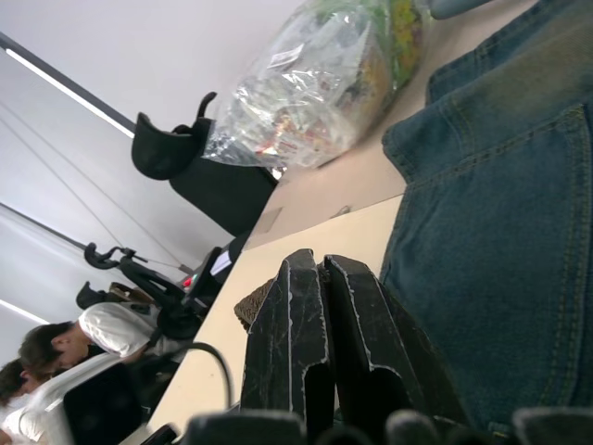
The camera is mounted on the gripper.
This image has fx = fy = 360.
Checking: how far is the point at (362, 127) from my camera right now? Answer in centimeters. It's roughly 44 centimeters from the lens.
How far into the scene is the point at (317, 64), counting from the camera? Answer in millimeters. The depth is 413 millimeters.
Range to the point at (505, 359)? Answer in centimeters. Close to 18 centimeters.
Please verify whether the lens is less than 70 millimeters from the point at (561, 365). no
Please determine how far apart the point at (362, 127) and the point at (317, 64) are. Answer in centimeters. Close to 9 centimeters.
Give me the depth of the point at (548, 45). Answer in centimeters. I'd say 27 centimeters.
